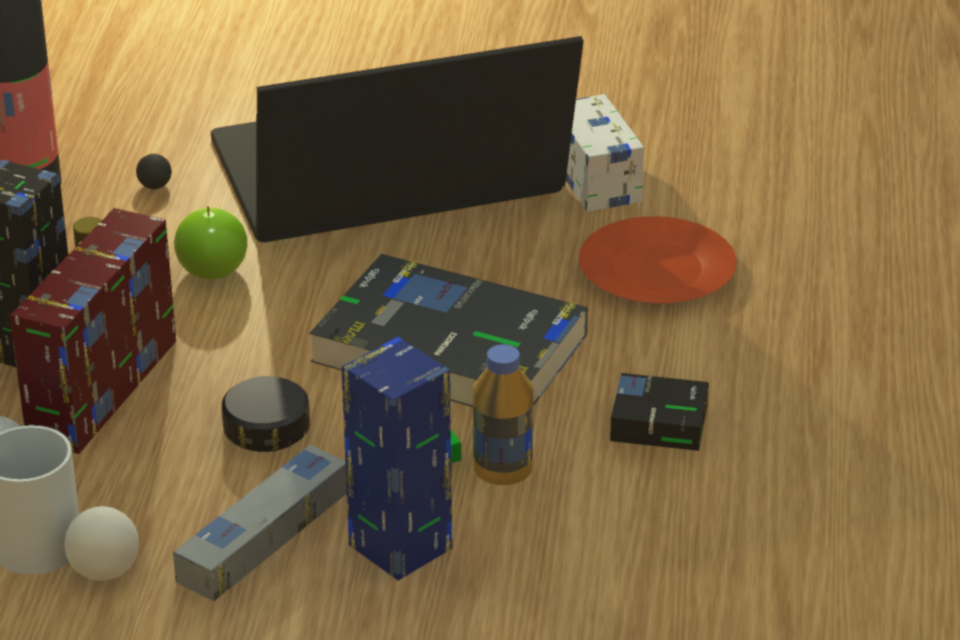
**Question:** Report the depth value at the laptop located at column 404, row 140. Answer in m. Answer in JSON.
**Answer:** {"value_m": 2.77}

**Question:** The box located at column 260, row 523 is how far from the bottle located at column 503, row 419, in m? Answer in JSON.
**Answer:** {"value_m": 0.25}

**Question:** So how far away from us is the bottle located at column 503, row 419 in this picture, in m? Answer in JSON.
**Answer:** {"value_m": 2.43}

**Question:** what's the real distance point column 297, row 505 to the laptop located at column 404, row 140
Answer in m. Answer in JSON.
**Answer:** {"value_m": 0.53}

